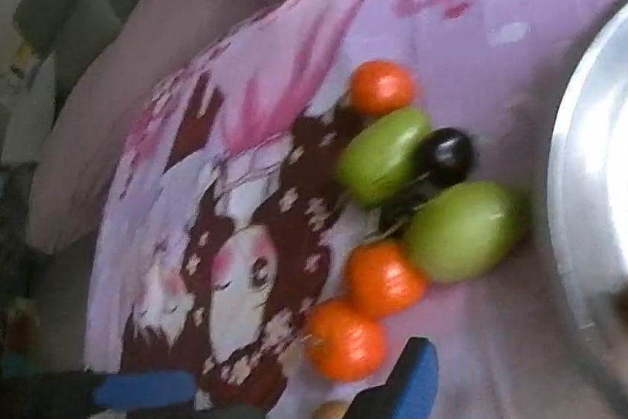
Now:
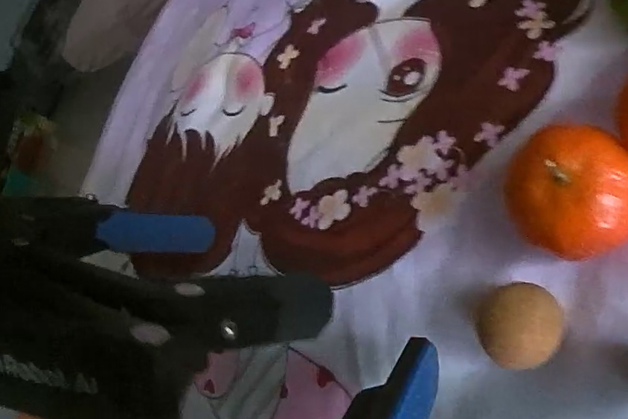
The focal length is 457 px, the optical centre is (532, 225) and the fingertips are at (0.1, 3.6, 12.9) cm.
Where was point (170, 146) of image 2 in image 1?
[138, 339]
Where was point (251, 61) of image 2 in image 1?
[172, 270]
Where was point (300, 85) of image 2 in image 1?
[205, 285]
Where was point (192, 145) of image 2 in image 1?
[152, 337]
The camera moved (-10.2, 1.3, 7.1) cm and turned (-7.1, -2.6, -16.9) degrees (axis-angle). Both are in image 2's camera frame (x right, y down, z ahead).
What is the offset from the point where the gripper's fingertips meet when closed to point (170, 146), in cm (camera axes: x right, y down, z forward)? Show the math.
Match in image 1: (138, 339)
Lens distortion: too large to triangulate
Depth by eye ≈ 21.9 cm
Right of the camera ≈ -22.9 cm
Down from the camera ≈ -5.0 cm
From the fingertips = (right, down, depth) - fingertips = (-22.9, -5.0, 21.9) - (0.1, 3.6, 12.9) = (-23.0, -8.6, 9.0) cm
Would the fingertips close on that exact spot? no
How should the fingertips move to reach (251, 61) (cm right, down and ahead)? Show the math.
Match in image 1: (172, 270)
Lens distortion: too large to triangulate
Depth by eye ≈ 21.5 cm
Right of the camera ≈ -16.2 cm
Down from the camera ≈ -9.5 cm
From the fingertips = (right, down, depth) - fingertips = (-16.2, -9.5, 21.5) - (0.1, 3.6, 12.9) = (-16.3, -13.1, 8.6) cm
Would the fingertips close on that exact spot? no
